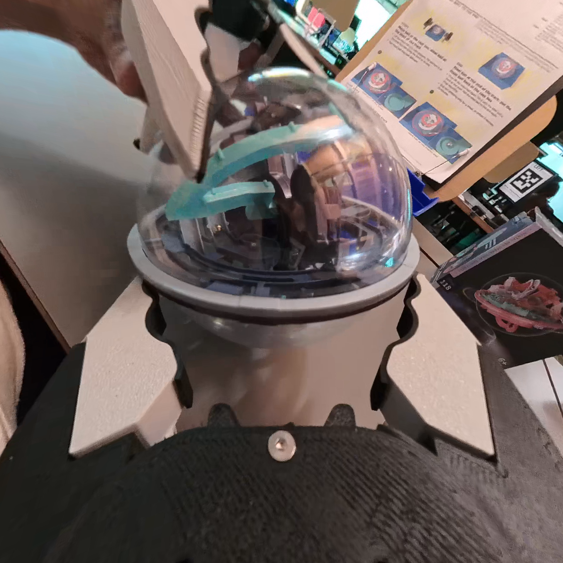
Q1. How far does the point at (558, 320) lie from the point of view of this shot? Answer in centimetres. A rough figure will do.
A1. about 32 centimeters

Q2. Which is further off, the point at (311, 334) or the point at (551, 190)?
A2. the point at (551, 190)

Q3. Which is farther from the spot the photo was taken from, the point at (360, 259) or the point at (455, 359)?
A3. the point at (360, 259)

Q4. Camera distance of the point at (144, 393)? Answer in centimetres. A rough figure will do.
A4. about 6 centimeters

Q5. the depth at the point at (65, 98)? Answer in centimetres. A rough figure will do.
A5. about 24 centimeters

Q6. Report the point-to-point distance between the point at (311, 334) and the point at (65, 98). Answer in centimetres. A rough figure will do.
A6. about 34 centimeters

